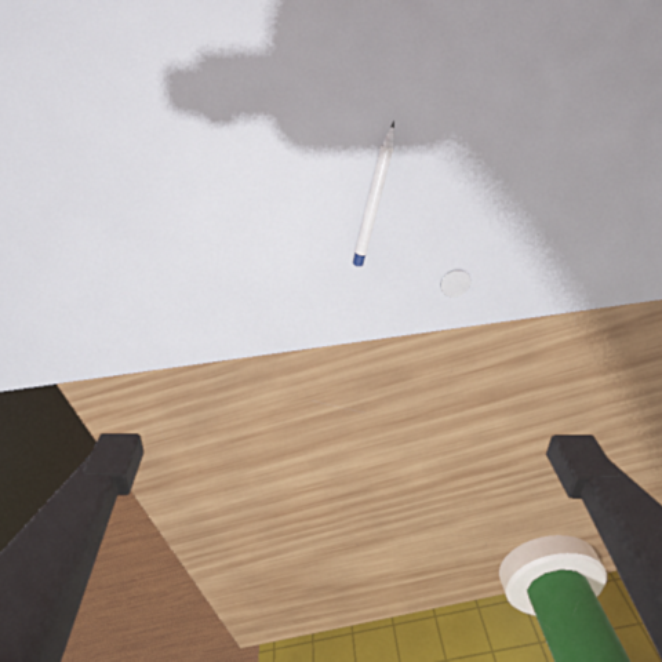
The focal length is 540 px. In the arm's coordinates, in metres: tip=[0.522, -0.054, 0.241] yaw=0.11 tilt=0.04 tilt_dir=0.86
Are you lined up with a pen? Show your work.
Pen: pixel (374, 197)
Going straight down, the gripper lands at: (309, 190)
Error right in the picture ≈ 0.039 m
Error up in the picture ≈ -0.003 m
Picture right, in the arm's axes = (cos(yaw), sin(yaw)) = (cos(0.11), sin(0.11)) = (0.994, 0.110)
Picture up, in the arm's axes = (-sin(yaw), cos(yaw)) = (-0.110, 0.994)
Move = error right · picture right + error up · picture up = 0.039 · (0.994, 0.110) + (-0.003) · (-0.110, 0.994) = (0.039, 0.001) m
Target = tip + move = (0.522, -0.054) + (0.039, 0.001) = (0.561, -0.053) m
Distance to move = √(0.039² + 0.001²) = 0.039 m
Lined up (within 0.02 m)? 0.039 ≥ 0.02, so no
